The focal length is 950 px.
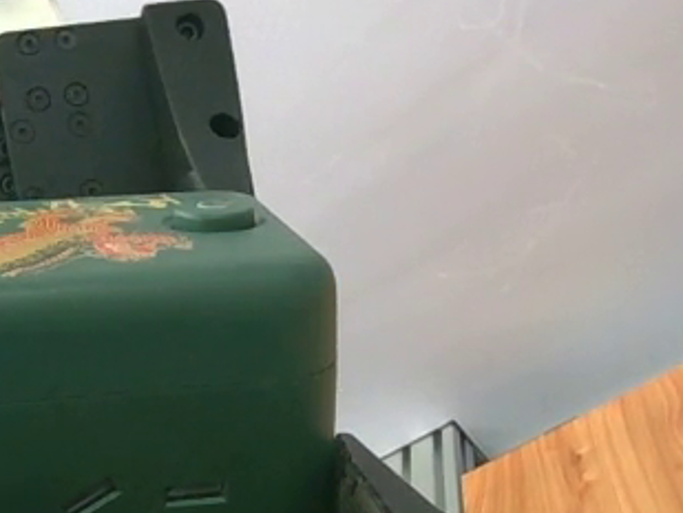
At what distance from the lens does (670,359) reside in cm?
73.9

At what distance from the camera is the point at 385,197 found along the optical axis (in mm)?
697

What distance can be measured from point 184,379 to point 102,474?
16mm

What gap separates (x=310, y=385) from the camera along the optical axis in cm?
12.4

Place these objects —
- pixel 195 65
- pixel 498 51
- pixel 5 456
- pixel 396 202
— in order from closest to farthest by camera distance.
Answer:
1. pixel 5 456
2. pixel 195 65
3. pixel 498 51
4. pixel 396 202

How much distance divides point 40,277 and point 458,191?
591 mm

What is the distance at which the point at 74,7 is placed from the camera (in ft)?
2.127

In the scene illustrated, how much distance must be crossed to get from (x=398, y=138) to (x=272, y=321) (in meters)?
0.566

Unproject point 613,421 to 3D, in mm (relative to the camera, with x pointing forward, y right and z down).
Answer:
(663, 176, 110)

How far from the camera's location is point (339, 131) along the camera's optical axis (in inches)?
26.67

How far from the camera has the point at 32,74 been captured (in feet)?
0.778

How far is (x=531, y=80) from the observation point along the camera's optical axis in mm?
654

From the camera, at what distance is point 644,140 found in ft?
2.187

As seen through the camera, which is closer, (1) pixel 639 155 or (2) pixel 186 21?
(2) pixel 186 21

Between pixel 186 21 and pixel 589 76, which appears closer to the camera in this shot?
pixel 186 21

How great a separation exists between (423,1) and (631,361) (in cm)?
30.8

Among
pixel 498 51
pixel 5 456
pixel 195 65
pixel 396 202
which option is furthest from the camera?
pixel 396 202

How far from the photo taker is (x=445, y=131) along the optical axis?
2.209 feet

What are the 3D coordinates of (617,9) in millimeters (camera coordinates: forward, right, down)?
(631, 164, -149)

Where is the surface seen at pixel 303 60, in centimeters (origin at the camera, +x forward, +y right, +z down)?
(65.7, -2.8, -13.1)

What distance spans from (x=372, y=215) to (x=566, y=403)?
216 mm

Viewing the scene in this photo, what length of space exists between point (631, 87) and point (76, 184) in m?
0.489

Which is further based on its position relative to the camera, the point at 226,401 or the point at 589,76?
the point at 589,76
